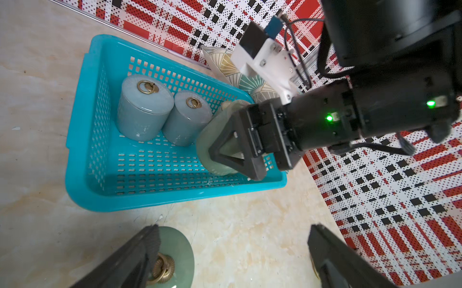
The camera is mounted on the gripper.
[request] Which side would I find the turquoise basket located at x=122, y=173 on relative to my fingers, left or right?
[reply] left
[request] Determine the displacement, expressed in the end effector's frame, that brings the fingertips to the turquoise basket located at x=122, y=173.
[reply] 18.0 cm to the left, 7.4 cm down, 15.3 cm forward
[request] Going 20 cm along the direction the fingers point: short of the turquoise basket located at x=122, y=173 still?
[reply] no
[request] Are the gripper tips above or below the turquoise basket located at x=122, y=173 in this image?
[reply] below
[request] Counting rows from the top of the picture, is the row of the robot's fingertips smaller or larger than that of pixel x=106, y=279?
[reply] smaller
